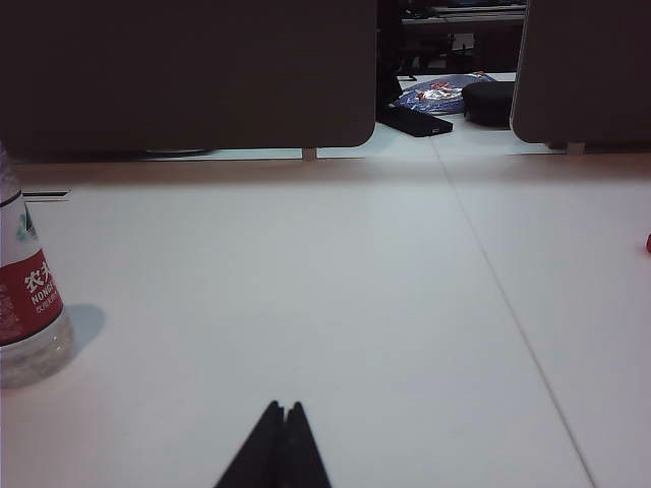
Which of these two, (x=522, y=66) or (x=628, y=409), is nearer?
(x=628, y=409)

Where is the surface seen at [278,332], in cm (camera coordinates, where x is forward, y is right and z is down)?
(36.3, -4.2, 7.1)

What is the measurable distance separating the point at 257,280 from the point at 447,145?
45.8 centimetres

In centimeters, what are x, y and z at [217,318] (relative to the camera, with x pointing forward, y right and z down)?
(38.2, -9.4, 6.3)

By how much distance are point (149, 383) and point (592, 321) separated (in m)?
0.33

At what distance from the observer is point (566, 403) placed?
0.29 meters

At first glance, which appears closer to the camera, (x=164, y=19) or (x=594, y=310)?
(x=594, y=310)

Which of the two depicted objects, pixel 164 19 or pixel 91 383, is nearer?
pixel 91 383

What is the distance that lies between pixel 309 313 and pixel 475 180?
0.35 metres

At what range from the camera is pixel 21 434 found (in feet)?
0.94

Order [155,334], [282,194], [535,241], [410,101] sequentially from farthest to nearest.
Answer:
[410,101]
[282,194]
[535,241]
[155,334]

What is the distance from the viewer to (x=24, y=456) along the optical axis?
0.897ft

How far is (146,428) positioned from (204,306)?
12.5 centimetres

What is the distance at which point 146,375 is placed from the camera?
0.33 metres

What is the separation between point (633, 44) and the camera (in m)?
0.60

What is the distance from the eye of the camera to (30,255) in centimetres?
30.6

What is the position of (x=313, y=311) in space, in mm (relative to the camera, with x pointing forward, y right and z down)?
(385, -15, 58)

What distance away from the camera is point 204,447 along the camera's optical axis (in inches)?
10.81

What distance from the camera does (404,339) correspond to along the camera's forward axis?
1.153 feet

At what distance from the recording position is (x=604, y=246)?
18.05 inches

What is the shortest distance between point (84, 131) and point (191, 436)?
0.61 m

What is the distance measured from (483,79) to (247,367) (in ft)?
3.05

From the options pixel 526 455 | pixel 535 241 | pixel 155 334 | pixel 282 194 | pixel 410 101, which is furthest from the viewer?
pixel 410 101
